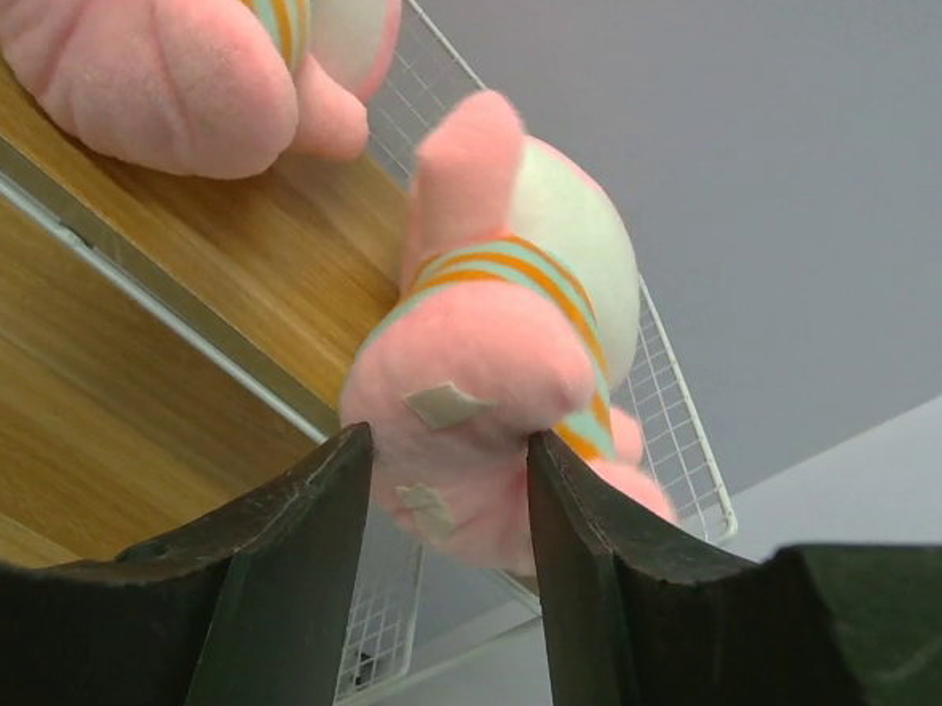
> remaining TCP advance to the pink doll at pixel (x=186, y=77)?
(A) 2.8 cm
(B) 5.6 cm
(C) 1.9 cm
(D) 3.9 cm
(B) 5.6 cm
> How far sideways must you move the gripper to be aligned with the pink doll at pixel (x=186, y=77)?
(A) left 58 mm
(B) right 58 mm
(A) left 58 mm
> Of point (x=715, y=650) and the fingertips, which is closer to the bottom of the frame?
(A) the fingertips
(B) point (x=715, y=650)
(B) point (x=715, y=650)
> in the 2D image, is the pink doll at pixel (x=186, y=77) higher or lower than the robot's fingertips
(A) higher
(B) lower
(A) higher
